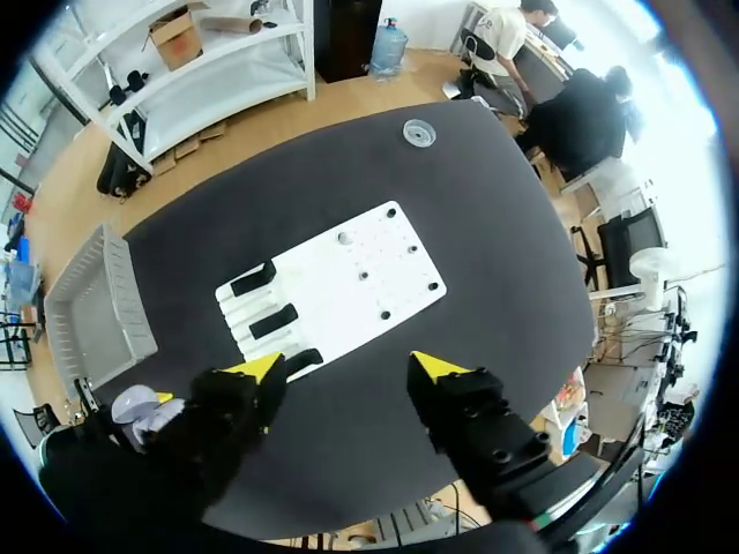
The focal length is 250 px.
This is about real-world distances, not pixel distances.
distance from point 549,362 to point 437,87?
189.2 cm
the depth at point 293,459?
27.7 cm
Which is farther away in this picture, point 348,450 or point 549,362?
point 549,362
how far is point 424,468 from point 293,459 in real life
21.1 cm
